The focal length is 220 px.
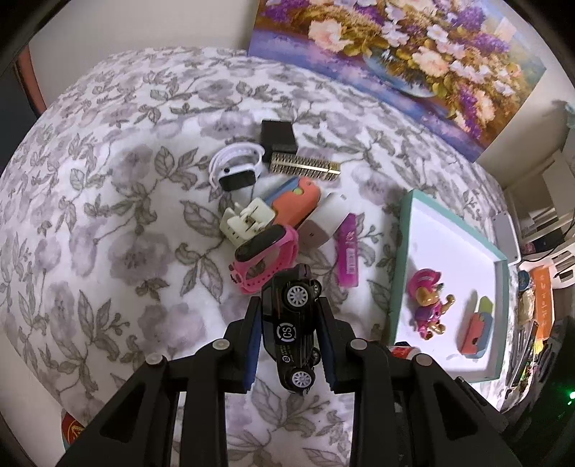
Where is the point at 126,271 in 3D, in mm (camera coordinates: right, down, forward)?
(-153, 23, 171)

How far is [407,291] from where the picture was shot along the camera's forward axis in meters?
0.220

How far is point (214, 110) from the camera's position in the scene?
0.252 metres

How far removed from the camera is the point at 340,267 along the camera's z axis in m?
0.210

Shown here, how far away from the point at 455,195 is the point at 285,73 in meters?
0.379

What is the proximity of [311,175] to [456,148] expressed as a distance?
412mm

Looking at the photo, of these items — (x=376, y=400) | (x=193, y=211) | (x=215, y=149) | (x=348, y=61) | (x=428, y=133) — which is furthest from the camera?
(x=428, y=133)

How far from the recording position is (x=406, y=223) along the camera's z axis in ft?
0.730

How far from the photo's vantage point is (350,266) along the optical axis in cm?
20.6

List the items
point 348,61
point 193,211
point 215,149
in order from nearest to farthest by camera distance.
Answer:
point 193,211
point 215,149
point 348,61

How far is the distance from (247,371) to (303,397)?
0.139m

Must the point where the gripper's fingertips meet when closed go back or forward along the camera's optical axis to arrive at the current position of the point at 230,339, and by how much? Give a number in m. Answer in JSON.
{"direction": "back", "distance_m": 0.048}

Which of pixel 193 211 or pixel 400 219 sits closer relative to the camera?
pixel 193 211

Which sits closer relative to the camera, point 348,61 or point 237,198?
point 237,198

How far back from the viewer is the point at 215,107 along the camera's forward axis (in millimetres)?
255

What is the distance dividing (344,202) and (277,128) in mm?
118

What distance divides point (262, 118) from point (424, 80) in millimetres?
337

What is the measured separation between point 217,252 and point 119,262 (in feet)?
0.341

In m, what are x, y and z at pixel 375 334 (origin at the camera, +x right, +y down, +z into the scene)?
(0.090, 0.090, 0.200)

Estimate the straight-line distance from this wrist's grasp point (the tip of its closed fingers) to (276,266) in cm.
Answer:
6.9

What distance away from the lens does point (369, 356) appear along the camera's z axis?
68mm

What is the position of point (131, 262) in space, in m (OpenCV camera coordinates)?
(-0.149, 0.015, 0.174)

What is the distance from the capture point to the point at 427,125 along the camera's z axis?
35.0cm

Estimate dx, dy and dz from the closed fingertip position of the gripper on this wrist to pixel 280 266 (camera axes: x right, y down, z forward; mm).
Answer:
(-5, -18, 64)

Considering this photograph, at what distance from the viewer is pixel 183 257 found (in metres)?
0.187

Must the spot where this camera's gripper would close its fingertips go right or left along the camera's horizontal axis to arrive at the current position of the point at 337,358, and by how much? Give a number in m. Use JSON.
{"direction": "right", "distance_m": 0.019}

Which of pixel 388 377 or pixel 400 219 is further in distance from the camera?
pixel 400 219
